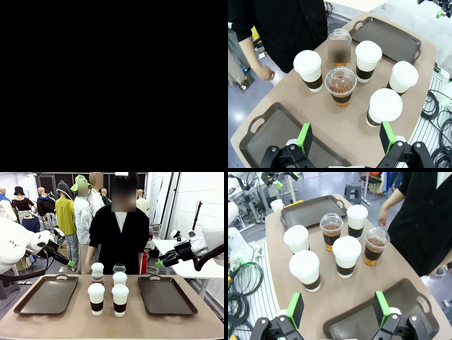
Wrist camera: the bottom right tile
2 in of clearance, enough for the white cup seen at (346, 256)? no
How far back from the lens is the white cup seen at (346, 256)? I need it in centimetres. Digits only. 36.8
